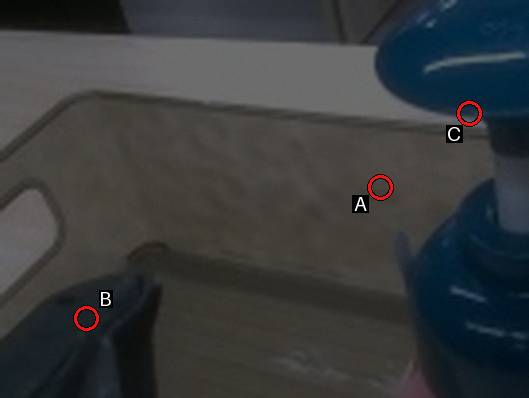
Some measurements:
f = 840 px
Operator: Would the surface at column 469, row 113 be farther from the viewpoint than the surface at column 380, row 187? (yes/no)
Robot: No.
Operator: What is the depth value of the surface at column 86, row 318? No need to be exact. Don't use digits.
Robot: Three inches.
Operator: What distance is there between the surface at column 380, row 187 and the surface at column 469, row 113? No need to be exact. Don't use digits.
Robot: Eight inches.
